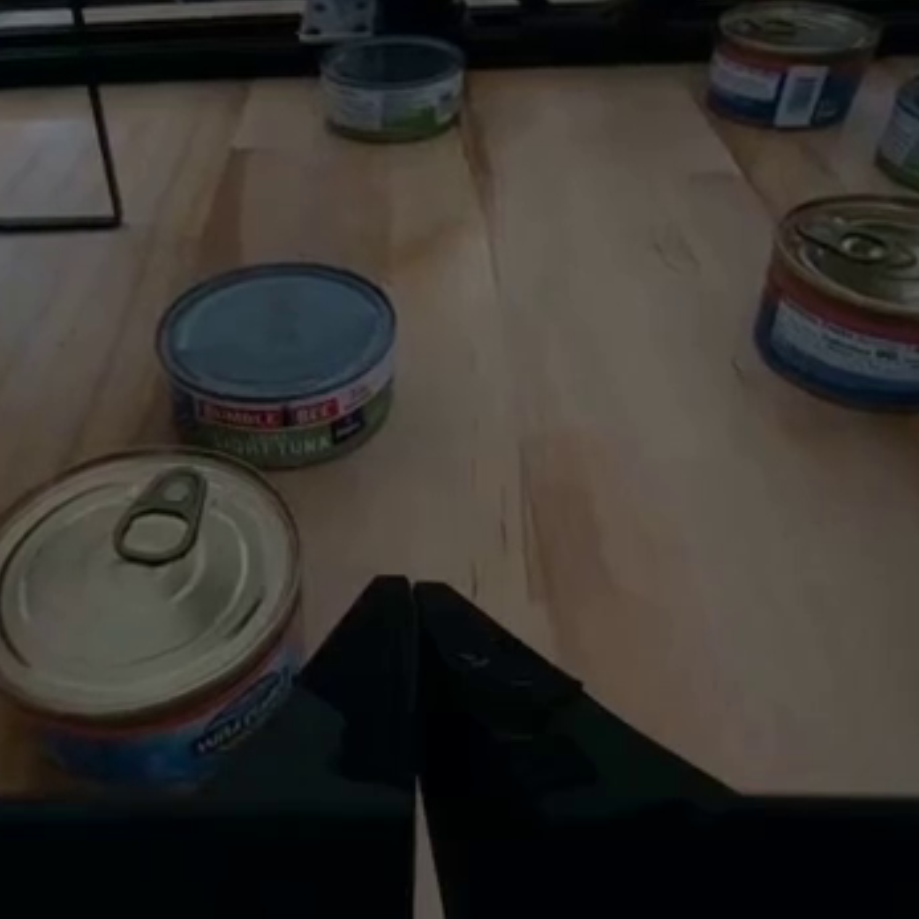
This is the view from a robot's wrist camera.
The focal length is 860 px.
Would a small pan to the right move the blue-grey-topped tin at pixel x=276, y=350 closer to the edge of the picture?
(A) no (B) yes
B
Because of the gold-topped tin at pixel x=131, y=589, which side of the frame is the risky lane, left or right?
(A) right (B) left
B
